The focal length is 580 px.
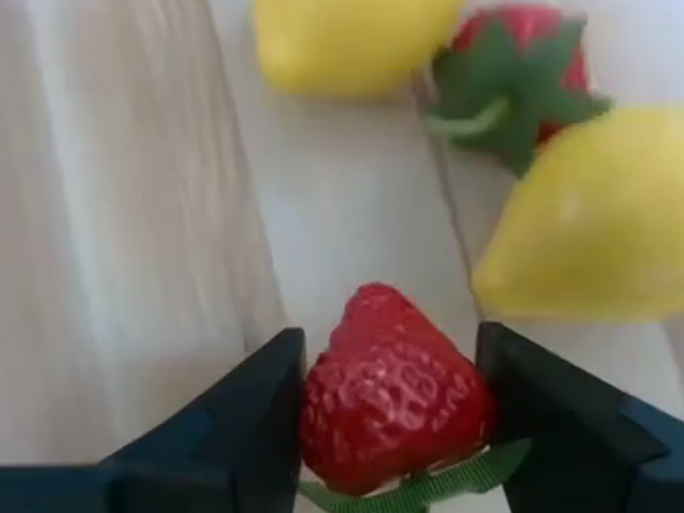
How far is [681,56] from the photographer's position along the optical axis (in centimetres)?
14.9

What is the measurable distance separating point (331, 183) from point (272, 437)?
78 millimetres

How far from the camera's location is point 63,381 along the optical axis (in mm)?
130

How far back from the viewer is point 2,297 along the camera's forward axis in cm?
13.2

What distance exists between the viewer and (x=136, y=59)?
5.55 inches

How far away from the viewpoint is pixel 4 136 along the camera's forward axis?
137 millimetres

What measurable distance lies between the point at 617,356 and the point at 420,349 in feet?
0.238

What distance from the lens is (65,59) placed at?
5.51 inches

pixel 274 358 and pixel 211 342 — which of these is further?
pixel 211 342

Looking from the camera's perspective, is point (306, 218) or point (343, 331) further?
point (306, 218)

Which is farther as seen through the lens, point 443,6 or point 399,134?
point 399,134

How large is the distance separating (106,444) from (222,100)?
8.4 cm

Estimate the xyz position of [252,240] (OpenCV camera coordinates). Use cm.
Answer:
(-2.1, -0.4, 13.7)

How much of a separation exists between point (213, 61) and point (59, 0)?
0.042m

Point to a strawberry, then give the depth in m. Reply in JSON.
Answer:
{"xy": [395, 397], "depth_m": 0.083}

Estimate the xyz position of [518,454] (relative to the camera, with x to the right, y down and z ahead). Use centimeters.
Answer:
(2.6, 2.9, 8.5)

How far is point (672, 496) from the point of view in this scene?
0.173ft

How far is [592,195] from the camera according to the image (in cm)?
10.6
